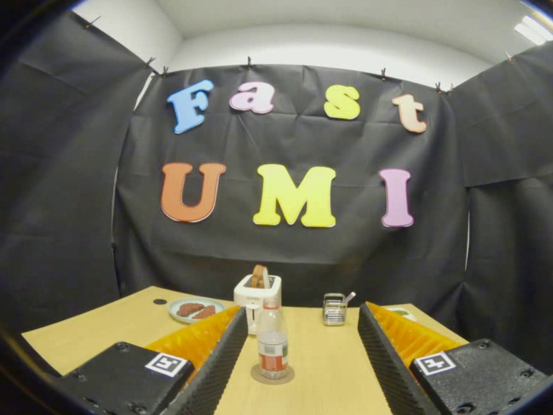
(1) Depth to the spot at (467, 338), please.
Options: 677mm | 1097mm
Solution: 677mm
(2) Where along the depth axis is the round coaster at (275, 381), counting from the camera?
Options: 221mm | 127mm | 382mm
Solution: 382mm
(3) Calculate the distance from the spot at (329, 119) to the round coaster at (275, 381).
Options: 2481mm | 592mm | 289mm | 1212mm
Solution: 1212mm
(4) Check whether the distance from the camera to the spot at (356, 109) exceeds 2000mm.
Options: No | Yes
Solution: No
